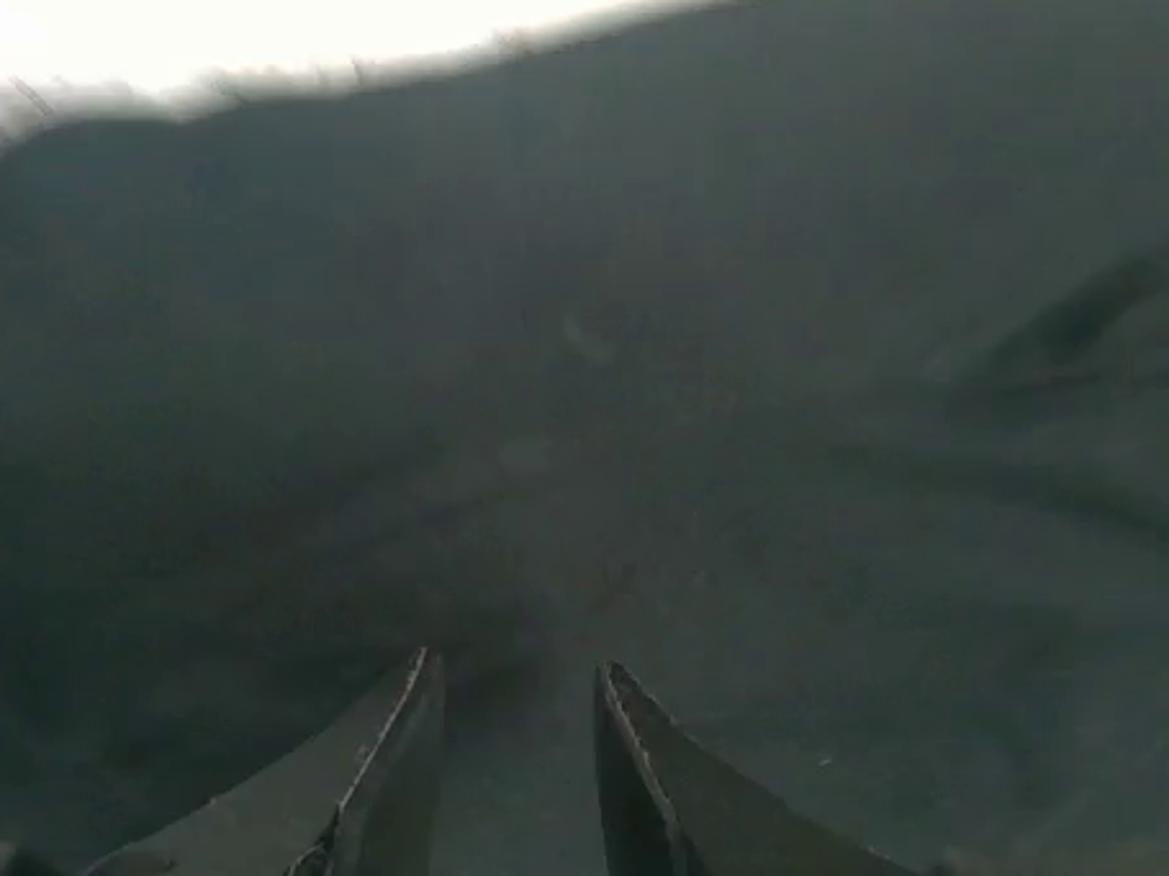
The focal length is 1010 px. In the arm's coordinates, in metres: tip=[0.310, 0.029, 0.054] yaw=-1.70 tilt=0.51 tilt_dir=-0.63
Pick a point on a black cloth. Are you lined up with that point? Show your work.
Black cloth: pixel (851, 353)
Where the gripper would land: (458, 570)
Offset right in the image ≈ 0.075 m
Offset up in the image ≈ 0.035 m
Image right, in the arm's axes = (cos(yaw), sin(yaw)) = (cos(-1.70), sin(-1.70)) = (-0.129, -0.992)
Image up, in the arm's axes = (-sin(yaw), cos(yaw)) = (0.992, -0.129)
Move = offset right × image right + offset up × image up = 0.075 × (-0.129, -0.992) + 0.035 × (0.992, -0.129) = (0.025, -0.079) m
Goal = tip + move = (0.310, 0.029) + (0.025, -0.079) = (0.335, -0.050) m
Length of the move = √(0.025² + (-0.079)²) = 0.083 m
Lined up (within 0.02 m)? 0.083 ≥ 0.02, so no
